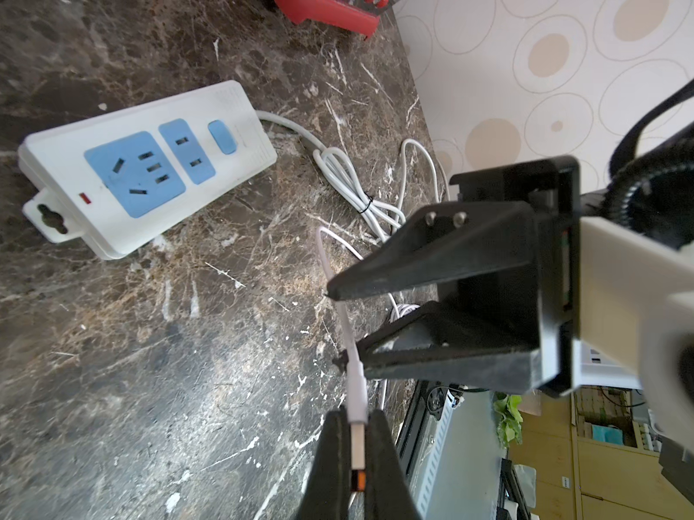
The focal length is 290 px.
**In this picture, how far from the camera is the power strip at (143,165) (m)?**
0.157 m.

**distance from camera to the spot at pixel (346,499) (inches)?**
2.5 in.

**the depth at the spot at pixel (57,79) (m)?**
0.157 m.

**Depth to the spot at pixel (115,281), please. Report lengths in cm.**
16.8 cm.

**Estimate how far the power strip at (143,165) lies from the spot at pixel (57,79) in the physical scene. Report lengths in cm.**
6.2 cm.

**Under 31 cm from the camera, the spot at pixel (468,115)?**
No.

